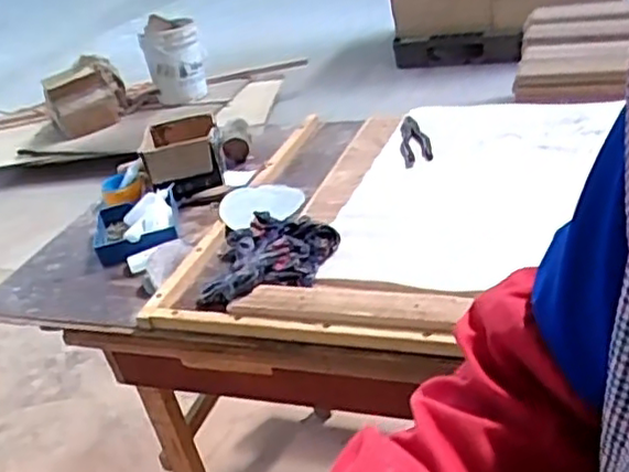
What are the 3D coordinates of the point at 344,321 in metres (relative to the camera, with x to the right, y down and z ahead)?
(0.038, 0.108, 0.891)

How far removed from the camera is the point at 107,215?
1.274 m

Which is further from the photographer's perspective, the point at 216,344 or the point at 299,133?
the point at 299,133

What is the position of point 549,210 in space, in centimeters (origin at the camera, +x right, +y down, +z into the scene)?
(37.0, -4.1, 110.4)

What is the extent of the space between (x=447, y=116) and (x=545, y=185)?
27.7cm

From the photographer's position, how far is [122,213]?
128.6 centimetres

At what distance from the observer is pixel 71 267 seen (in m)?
1.223

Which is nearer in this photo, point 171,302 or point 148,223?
point 171,302

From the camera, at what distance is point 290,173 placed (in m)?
1.316

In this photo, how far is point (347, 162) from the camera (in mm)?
1268

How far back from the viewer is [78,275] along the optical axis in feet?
3.941

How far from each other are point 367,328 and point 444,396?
19.04 inches

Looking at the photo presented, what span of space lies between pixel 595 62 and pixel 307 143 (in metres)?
1.324

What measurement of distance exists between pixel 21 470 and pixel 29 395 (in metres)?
0.293

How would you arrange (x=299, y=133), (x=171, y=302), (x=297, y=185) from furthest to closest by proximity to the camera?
(x=299, y=133) → (x=297, y=185) → (x=171, y=302)

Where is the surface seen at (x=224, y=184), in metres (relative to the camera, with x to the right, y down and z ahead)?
(-0.167, -0.095, 1.306)

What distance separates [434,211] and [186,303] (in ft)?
1.351

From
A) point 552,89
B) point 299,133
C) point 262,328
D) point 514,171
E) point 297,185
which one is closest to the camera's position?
point 262,328

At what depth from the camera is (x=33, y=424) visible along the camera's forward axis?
1.969 metres

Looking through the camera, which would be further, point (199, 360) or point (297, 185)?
point (297, 185)

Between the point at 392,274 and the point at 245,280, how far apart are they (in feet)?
0.737

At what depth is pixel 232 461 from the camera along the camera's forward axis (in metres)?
1.790

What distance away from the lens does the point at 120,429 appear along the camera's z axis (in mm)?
1932
